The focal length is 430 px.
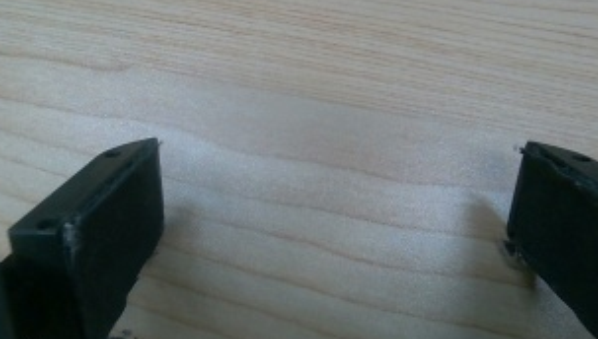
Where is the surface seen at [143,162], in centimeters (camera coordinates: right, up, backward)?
(-3.0, 0.1, -8.1)

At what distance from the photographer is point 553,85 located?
0.120 m

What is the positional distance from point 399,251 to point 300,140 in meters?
0.037

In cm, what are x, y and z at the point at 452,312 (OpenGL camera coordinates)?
(3.3, -3.1, -9.5)

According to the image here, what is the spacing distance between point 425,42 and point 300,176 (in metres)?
0.057

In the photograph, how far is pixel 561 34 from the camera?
128mm

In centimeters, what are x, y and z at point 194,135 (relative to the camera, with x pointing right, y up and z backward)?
(-2.7, 0.9, -11.2)

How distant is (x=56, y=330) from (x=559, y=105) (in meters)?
0.126

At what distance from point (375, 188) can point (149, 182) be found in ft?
0.175

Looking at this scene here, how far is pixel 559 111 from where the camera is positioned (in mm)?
116

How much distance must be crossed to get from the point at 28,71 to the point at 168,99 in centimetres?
4.3

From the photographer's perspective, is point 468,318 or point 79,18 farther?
point 79,18

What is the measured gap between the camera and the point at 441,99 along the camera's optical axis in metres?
0.118

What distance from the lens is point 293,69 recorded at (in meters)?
0.121

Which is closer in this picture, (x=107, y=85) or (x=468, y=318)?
(x=468, y=318)

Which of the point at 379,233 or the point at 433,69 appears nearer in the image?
the point at 379,233

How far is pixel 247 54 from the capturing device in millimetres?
123

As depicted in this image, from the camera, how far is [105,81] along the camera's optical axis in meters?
0.119

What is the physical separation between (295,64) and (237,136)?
28 millimetres

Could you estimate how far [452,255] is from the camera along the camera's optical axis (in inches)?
3.93

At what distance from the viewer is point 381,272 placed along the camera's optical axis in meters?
0.098
